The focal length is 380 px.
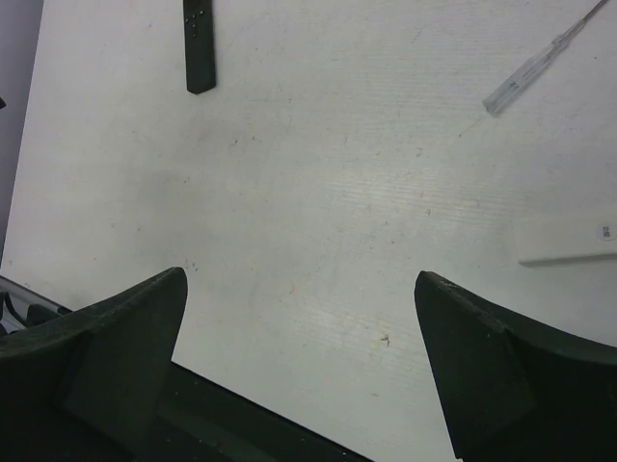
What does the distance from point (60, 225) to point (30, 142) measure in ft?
0.575

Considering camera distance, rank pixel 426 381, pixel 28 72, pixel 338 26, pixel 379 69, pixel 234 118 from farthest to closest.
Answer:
pixel 28 72 → pixel 234 118 → pixel 338 26 → pixel 379 69 → pixel 426 381

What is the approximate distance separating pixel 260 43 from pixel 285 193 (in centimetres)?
17.3

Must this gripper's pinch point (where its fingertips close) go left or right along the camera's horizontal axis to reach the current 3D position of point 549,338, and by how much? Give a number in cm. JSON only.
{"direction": "right", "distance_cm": 5.5}

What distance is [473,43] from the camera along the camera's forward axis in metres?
0.311

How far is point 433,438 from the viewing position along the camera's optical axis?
1.005 feet

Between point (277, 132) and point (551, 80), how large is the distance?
9.63 inches

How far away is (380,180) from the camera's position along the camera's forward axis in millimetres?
342

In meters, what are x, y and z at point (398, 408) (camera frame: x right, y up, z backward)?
(0.078, -0.153, -0.321)

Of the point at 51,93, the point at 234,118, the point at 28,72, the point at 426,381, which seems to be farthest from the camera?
the point at 28,72

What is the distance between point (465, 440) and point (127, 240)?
1.594 feet

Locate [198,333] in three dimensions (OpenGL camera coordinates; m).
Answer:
(-0.123, -0.118, -0.430)

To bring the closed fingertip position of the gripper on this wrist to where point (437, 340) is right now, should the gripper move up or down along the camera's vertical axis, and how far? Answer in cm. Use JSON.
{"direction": "down", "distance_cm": 1.8}

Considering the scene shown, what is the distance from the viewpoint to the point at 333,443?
347mm

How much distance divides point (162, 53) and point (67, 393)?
0.511 m

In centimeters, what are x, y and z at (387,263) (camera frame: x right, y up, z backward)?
(7.1, -2.9, -33.4)

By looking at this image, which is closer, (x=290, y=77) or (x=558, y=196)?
(x=558, y=196)

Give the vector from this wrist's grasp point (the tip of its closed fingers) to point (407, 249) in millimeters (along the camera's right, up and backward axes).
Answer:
(90, 1, -177)

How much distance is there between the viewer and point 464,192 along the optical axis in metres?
0.308

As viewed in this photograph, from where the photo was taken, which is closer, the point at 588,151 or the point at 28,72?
the point at 588,151

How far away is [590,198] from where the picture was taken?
268 millimetres

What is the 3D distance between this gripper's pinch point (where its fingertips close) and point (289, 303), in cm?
23.5

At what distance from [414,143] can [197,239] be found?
0.857 ft

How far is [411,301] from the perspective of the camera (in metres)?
0.322

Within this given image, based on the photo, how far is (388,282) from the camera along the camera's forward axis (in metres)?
0.332

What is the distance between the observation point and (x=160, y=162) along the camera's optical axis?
478 millimetres

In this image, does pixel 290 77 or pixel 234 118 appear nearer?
pixel 290 77
